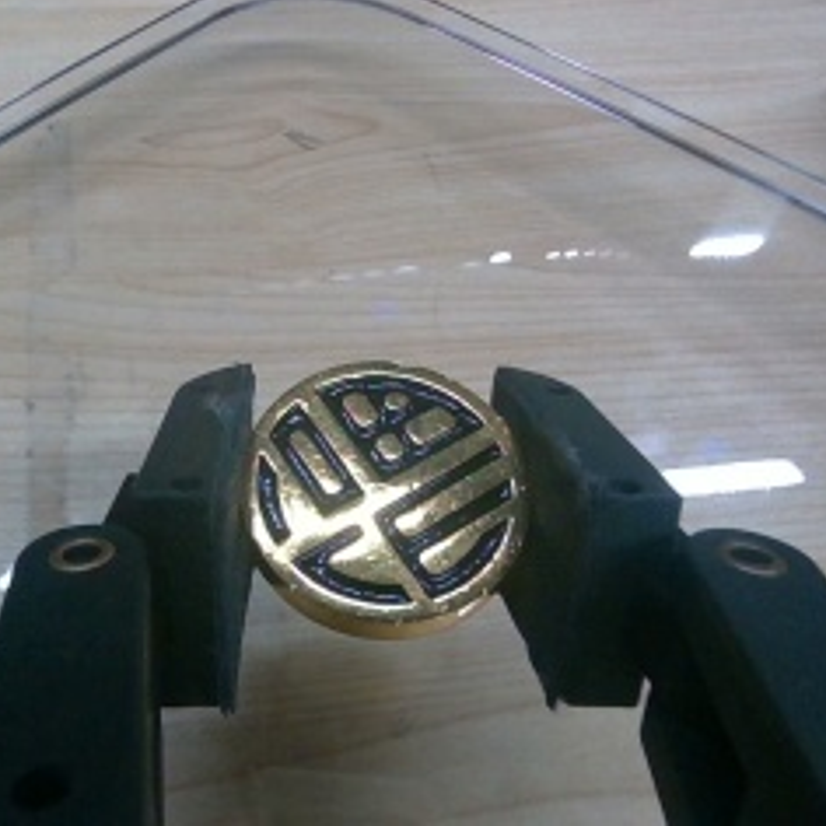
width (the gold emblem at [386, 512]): 31 mm.
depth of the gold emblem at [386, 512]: 85 mm.
